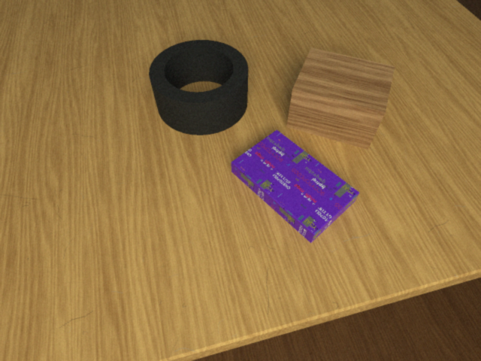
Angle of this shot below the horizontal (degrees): 55
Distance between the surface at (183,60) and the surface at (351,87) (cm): 19.5
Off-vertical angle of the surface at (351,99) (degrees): 89
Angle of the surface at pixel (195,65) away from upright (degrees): 0
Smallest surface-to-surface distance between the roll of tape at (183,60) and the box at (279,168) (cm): 4.8
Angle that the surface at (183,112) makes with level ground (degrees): 90
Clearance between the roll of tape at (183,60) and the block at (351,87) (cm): 5.2
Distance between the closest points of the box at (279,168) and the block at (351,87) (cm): 2.5
